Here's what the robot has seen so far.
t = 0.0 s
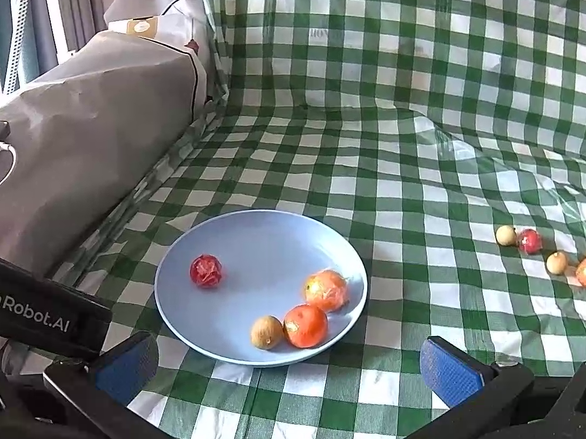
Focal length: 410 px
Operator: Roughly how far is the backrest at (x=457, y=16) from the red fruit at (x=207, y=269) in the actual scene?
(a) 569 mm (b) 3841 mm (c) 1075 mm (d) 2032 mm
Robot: (a)
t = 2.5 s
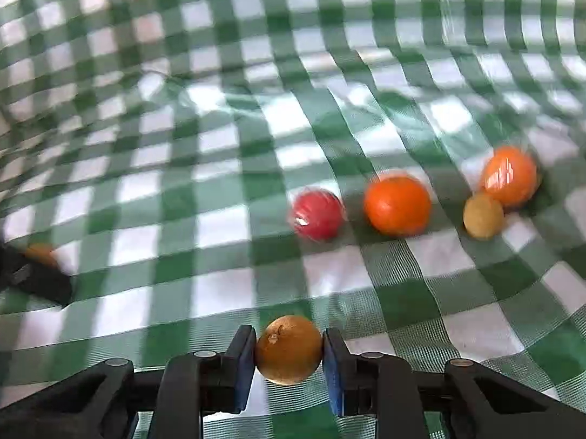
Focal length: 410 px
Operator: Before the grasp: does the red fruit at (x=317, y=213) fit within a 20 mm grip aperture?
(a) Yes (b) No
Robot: (b)
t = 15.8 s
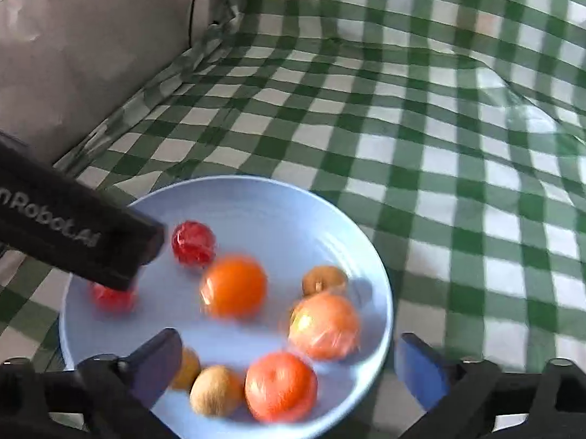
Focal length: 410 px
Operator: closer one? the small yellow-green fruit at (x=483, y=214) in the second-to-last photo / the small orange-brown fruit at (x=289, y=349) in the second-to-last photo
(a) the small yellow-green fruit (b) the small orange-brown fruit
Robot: (b)
